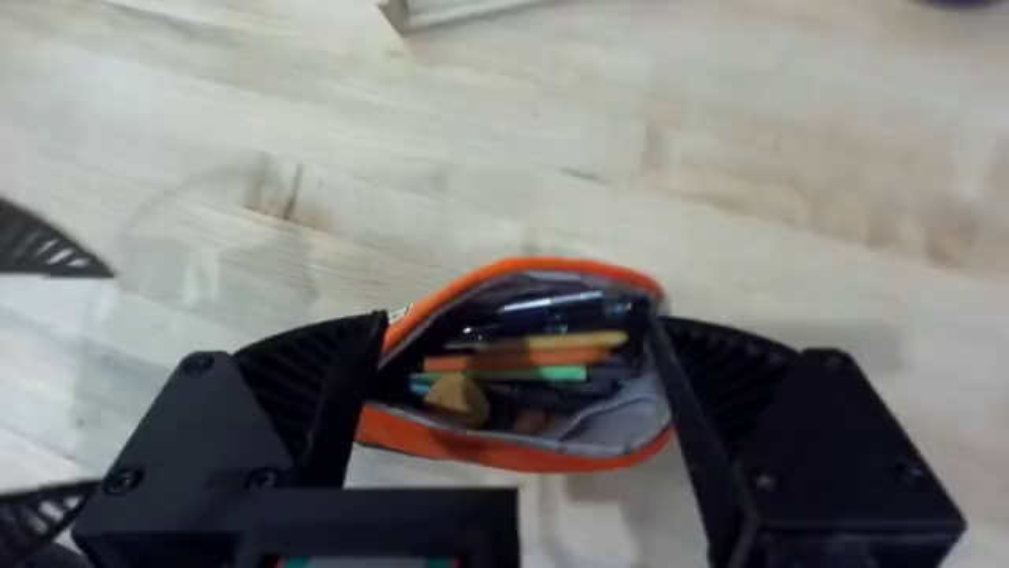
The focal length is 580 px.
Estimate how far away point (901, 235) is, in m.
0.358
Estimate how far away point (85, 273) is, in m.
0.265
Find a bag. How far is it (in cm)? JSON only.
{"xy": [579, 305], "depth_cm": 35.6}
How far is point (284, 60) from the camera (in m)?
0.463
